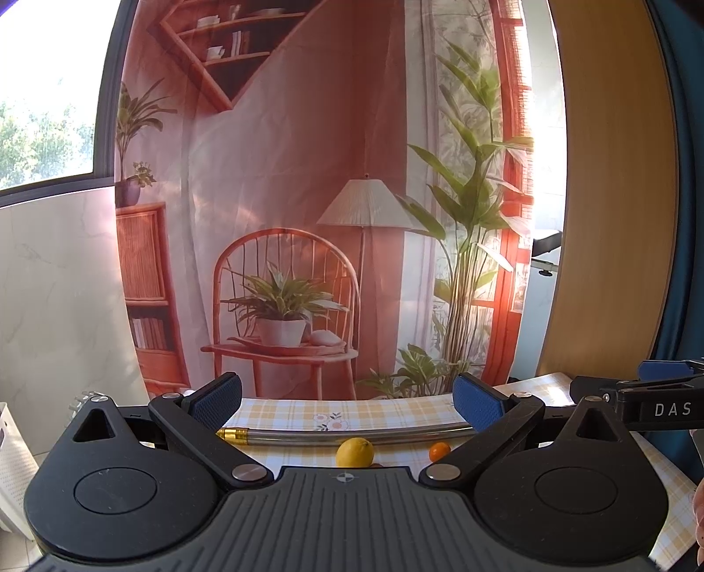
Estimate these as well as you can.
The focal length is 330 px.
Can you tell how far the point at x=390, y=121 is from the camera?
Roughly 0.748 m.
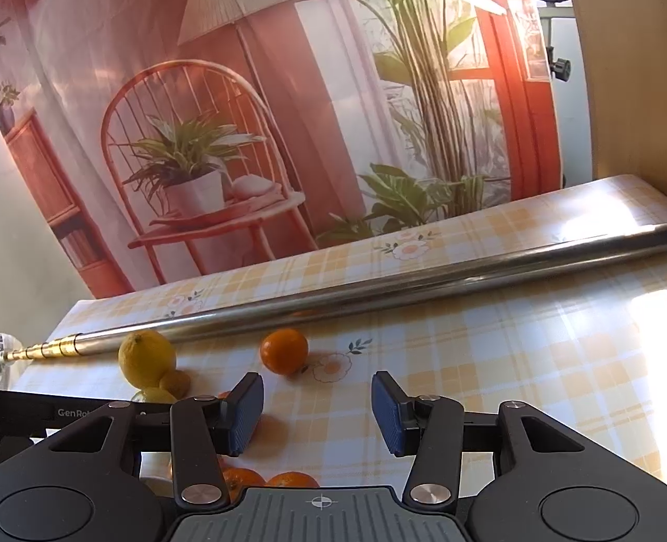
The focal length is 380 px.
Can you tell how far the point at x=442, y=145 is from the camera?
Roughly 0.642 m.
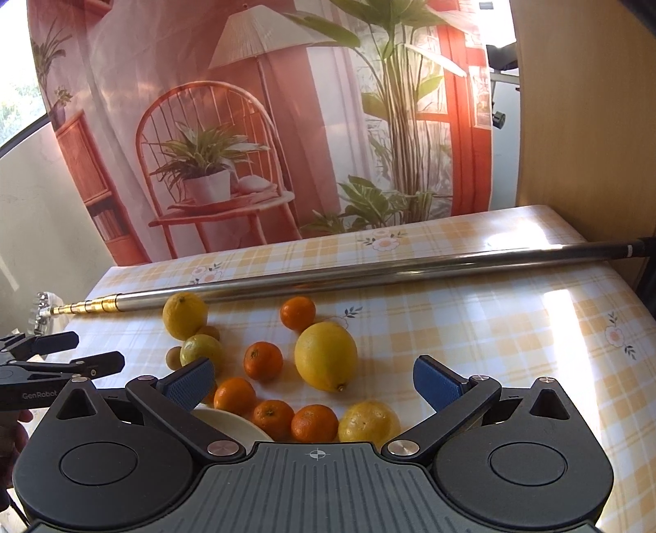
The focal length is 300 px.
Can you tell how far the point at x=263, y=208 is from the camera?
Roughly 0.781 m.
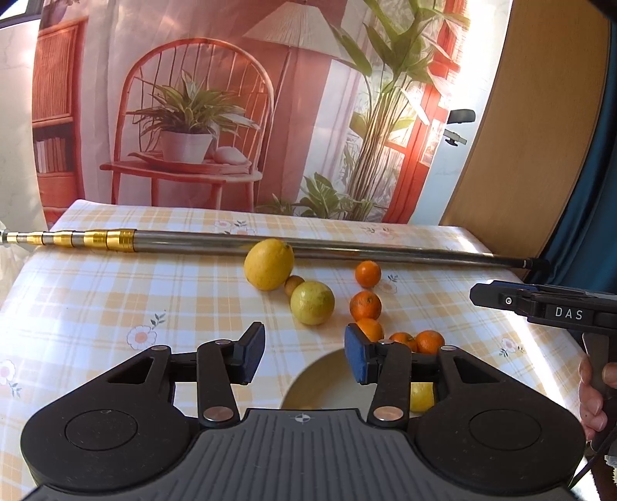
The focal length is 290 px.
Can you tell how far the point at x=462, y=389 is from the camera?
Roughly 0.064 m.
